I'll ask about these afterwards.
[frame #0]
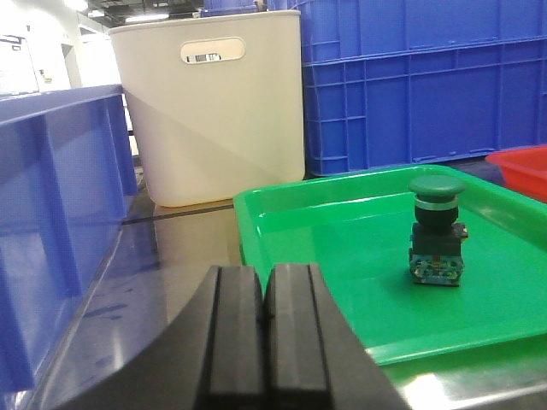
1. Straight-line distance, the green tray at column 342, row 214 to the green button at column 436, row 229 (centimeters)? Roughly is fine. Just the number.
18
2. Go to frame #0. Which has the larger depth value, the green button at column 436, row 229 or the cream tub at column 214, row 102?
cream tub
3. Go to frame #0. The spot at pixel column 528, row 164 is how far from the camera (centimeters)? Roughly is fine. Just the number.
53
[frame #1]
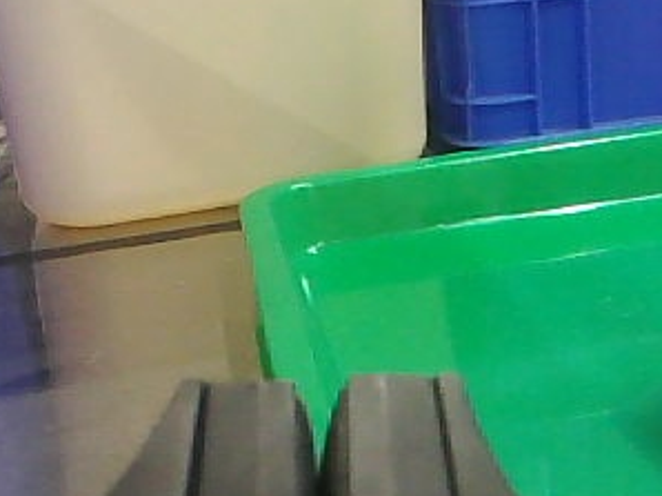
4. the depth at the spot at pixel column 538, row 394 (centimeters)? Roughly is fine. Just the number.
35
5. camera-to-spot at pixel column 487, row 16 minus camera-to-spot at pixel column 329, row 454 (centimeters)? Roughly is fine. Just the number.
48
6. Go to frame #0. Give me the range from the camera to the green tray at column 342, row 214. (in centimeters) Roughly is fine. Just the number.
47
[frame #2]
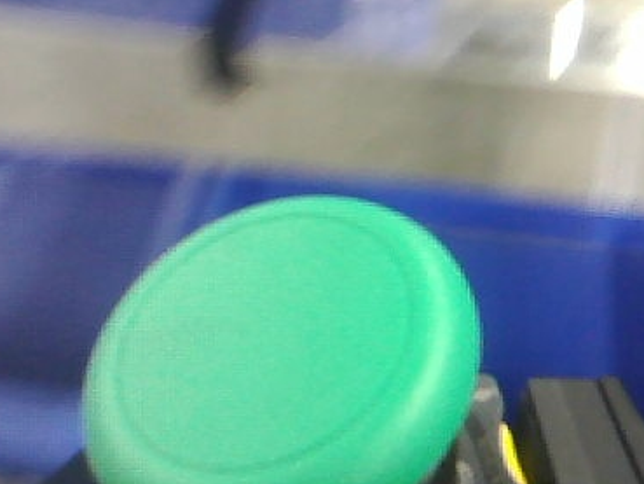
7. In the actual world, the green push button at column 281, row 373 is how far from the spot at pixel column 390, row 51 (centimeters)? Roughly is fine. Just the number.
21
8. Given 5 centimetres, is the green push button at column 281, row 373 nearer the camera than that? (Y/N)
N
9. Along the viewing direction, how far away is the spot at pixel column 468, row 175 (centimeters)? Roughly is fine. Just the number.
30
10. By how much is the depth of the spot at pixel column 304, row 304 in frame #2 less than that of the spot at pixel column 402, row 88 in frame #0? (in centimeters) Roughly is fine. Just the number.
50
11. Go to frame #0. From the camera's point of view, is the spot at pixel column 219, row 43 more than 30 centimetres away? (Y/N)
Y
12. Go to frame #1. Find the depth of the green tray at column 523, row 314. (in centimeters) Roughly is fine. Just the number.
41
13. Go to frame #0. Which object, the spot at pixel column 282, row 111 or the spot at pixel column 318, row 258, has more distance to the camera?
spot at pixel column 282, row 111
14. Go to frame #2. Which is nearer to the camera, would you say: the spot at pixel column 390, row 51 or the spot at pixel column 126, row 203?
spot at pixel column 390, row 51
